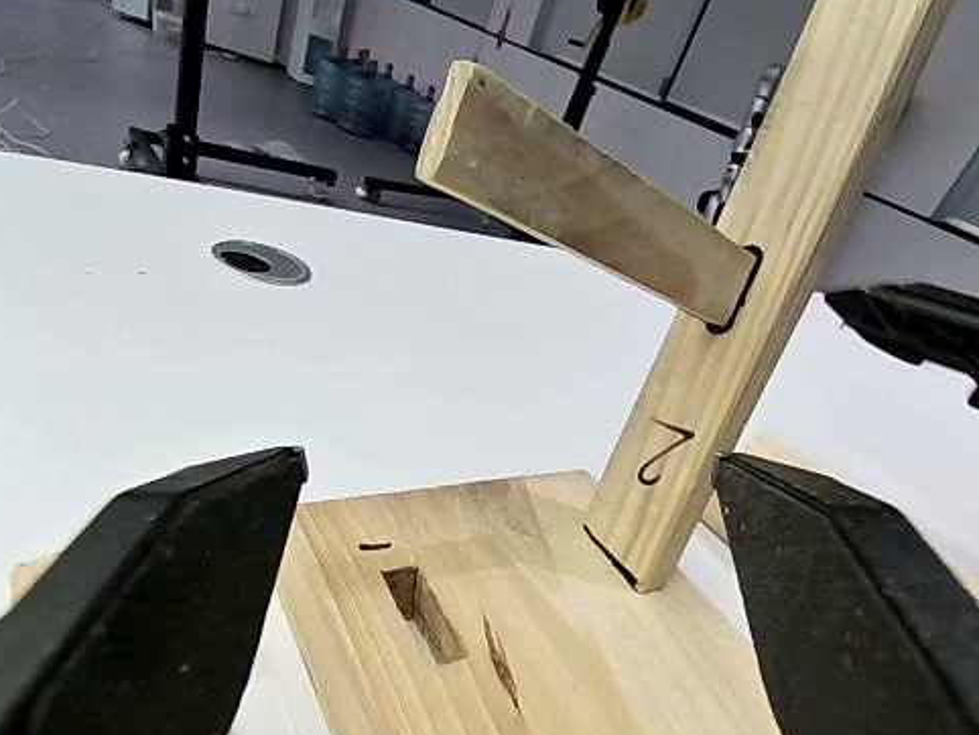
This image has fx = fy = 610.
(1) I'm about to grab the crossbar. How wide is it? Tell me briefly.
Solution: Probably around 2.4 cm.
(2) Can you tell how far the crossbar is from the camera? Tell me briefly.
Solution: It's roughly 14.9 cm from the lens.
